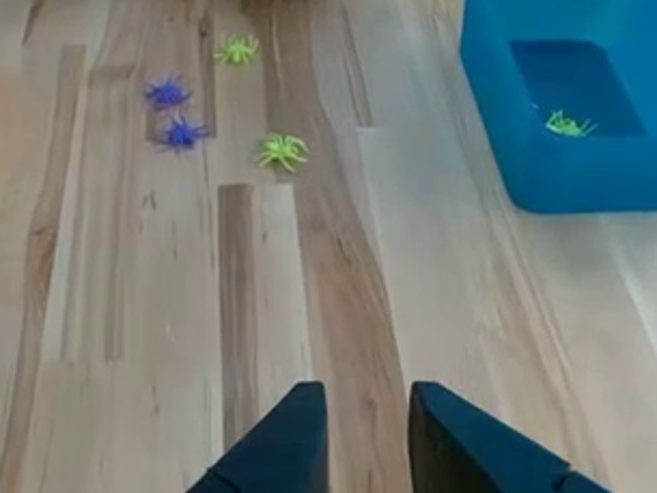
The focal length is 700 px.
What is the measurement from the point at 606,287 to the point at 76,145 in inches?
12.62

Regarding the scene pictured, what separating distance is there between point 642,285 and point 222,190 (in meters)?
0.243

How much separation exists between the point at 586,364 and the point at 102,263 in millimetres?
258

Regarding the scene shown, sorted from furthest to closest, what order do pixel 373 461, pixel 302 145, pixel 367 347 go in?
1. pixel 302 145
2. pixel 367 347
3. pixel 373 461

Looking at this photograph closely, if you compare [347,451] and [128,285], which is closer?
[347,451]

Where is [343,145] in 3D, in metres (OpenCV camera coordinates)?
(0.009, -0.063, 0.443)

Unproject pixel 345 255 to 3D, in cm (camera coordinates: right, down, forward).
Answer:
(0.9, 0.5, 38.7)

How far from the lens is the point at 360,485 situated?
0.306m

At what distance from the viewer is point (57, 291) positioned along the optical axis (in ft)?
1.175

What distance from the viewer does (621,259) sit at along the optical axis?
401mm

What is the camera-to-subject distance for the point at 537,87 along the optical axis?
0.491 metres

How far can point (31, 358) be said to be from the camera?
333mm

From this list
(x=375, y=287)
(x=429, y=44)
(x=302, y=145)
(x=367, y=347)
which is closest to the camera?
(x=367, y=347)

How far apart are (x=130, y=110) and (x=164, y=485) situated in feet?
0.816

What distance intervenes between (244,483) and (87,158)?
1.259 feet

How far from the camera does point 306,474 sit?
0.072 m

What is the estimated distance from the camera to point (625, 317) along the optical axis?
375mm

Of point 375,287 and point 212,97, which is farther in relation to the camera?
point 212,97

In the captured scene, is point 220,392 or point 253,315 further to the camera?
point 253,315

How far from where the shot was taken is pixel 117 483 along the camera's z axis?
298 mm

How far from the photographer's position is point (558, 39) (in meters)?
0.526

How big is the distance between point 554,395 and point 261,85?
0.894 ft

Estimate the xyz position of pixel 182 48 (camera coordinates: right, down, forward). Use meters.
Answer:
(-0.102, -0.137, 0.492)
